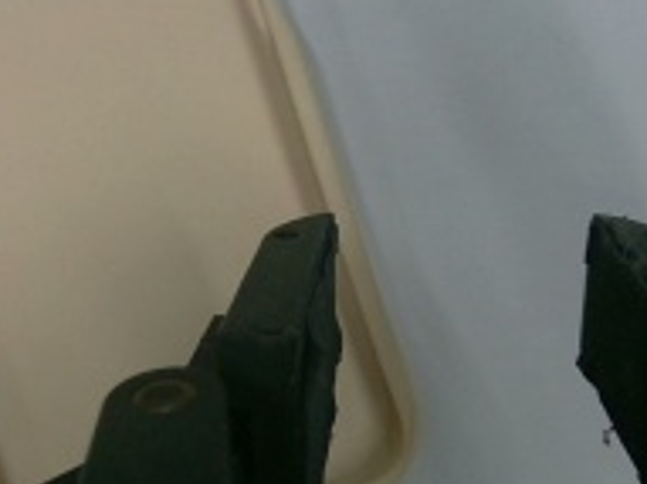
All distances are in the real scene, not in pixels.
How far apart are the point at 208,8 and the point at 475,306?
8.0cm

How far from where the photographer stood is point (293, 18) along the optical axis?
14.7 cm

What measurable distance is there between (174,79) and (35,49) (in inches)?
0.97

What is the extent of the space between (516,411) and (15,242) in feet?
0.34

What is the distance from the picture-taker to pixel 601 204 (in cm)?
15.8

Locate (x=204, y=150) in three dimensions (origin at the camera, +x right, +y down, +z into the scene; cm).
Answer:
(-2.2, -1.8, 14.3)

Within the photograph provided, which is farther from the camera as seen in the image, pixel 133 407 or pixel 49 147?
pixel 49 147

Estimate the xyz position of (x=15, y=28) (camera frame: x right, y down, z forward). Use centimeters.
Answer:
(-5.5, -3.9, 13.8)

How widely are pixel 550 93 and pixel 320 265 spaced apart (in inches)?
3.64

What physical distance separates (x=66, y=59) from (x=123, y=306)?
4.6 cm

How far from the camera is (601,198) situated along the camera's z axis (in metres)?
0.16

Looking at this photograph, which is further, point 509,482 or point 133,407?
point 509,482

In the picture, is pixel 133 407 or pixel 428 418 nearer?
pixel 133 407

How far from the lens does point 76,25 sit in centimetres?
13.9

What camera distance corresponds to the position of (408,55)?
0.494 ft

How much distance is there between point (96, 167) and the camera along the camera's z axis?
14.0 cm

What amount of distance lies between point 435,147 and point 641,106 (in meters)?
0.05

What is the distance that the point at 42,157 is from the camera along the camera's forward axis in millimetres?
138

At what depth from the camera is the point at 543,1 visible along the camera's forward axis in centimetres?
15.6

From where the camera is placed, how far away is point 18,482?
0.450ft

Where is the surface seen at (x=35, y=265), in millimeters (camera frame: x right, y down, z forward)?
(-51, 4, 138)
